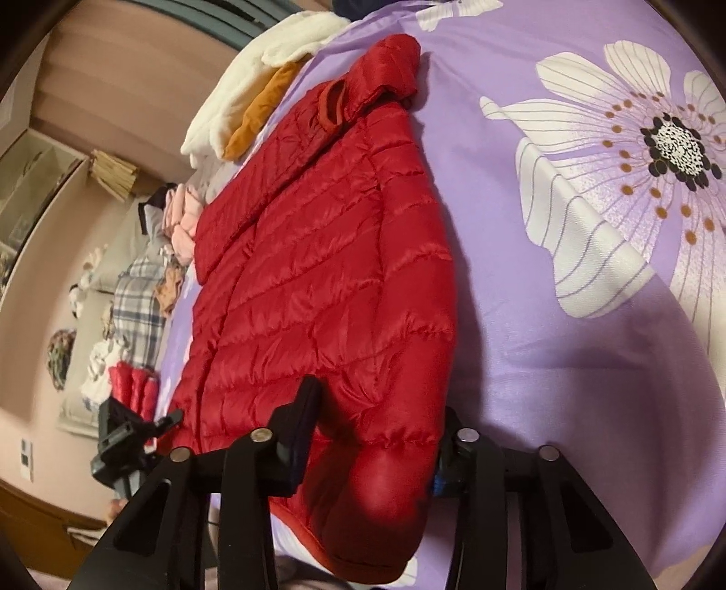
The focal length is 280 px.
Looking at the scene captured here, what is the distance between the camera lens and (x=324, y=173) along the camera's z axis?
0.208 meters

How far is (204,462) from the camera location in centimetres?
6.6

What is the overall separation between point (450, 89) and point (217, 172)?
2.611 ft

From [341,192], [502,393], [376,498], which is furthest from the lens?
[341,192]

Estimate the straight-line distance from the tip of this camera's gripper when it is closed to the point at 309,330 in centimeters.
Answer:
4.4

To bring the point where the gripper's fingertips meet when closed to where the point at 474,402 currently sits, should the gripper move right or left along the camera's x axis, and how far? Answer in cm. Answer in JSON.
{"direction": "right", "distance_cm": 4.0}

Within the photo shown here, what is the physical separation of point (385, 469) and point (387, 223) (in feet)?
0.370

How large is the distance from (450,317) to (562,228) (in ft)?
0.172

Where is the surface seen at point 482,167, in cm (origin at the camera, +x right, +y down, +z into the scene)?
(6.3, -7.6, 12.4)

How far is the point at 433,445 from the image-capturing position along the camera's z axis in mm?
74

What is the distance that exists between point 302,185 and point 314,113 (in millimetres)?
74

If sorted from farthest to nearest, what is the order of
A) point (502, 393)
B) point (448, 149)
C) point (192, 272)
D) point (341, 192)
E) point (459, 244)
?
point (192, 272)
point (341, 192)
point (448, 149)
point (459, 244)
point (502, 393)

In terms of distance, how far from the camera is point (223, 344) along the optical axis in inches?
8.41

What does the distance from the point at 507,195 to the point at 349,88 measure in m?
0.213

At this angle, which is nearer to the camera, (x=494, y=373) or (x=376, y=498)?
(x=376, y=498)

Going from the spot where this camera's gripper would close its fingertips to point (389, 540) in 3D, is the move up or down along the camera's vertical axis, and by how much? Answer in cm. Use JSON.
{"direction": "down", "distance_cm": 2.8}

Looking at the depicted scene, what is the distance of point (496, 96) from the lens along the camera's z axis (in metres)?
0.131

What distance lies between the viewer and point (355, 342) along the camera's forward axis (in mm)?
118

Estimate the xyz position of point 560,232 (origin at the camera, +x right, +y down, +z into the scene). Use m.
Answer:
(0.069, -0.028, 0.077)

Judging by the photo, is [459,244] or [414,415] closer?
[414,415]

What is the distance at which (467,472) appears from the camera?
0.065m

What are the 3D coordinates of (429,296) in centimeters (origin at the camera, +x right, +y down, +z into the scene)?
(2.5, -0.6, 10.0)

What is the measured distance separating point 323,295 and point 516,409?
0.364 feet

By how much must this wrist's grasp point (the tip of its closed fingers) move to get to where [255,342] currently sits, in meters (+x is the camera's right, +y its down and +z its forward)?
(-0.074, -0.016, 0.053)

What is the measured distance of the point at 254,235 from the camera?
28.9 cm

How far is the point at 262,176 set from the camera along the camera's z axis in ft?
0.876

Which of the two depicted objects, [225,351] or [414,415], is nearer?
[414,415]
